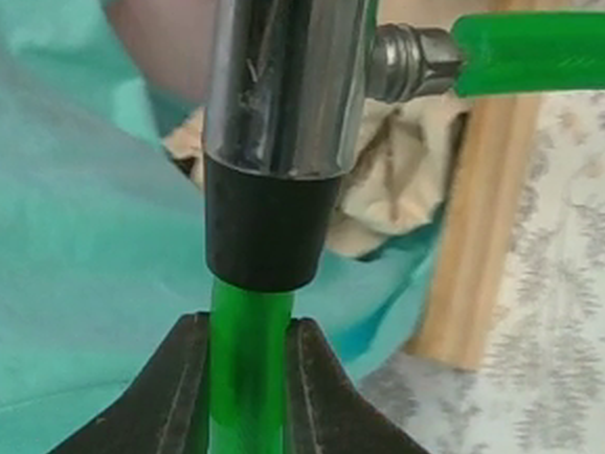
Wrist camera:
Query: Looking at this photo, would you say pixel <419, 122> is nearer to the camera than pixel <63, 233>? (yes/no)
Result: No.
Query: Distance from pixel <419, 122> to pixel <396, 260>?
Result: About 9.3 cm.
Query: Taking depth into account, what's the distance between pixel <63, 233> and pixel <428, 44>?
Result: About 34.4 cm.
